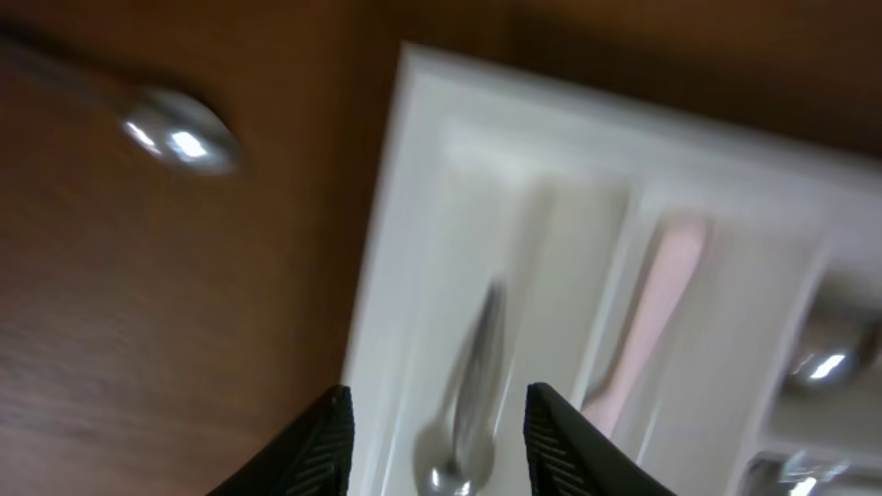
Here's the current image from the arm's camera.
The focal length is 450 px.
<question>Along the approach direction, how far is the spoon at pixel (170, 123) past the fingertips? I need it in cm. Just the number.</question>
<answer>12.7</answer>
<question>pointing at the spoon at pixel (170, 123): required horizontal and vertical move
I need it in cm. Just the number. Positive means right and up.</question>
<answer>(-11.9, +3.6)</answer>
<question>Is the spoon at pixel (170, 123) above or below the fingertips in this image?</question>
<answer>above</answer>
